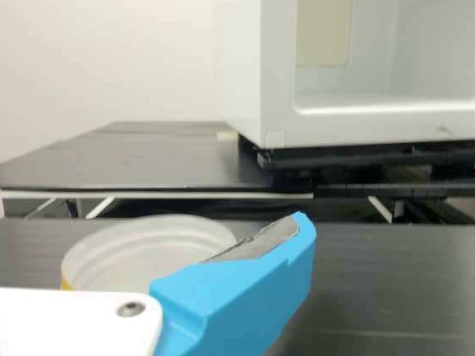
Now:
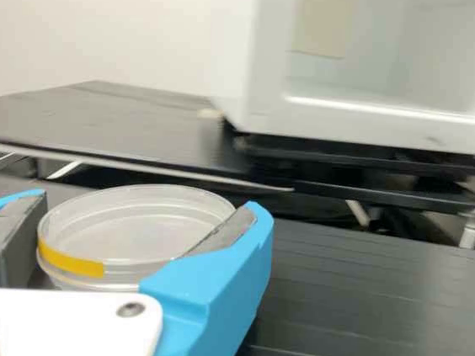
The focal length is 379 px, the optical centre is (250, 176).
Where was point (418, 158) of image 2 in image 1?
[432, 149]
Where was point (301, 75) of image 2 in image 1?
[307, 87]
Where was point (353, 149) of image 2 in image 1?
[367, 149]
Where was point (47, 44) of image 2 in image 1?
[68, 94]
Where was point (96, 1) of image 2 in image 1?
[108, 49]
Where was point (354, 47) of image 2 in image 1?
[354, 54]
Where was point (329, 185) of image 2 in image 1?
[350, 186]
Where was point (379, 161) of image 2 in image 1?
[394, 157]
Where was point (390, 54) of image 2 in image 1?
[390, 54]
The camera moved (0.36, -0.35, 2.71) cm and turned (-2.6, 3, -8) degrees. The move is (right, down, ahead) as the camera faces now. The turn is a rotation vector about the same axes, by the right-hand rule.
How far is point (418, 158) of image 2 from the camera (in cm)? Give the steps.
Match in image 1: (432, 149)
Lens distortion: small
With the camera's turn undone = (432, 149) rotated by (2.6, -3, 8) degrees = (412, 156)
Parallax in x = 412 - 418 = -6 px, too small to triangulate
Estimated depth ≈ 39.2 cm
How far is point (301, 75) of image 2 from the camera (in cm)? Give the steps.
Match in image 1: (307, 87)
Lens distortion: small
With the camera's turn undone = (307, 87) rotated by (2.6, -3, 8) degrees = (300, 77)
Parallax in y = 77 - 75 = 2 px, too small to triangulate
Estimated depth ≈ 62.7 cm
